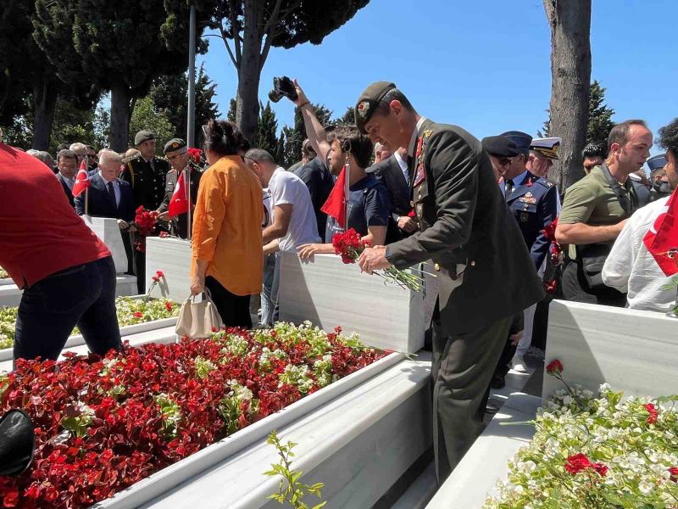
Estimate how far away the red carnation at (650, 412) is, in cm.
206.8
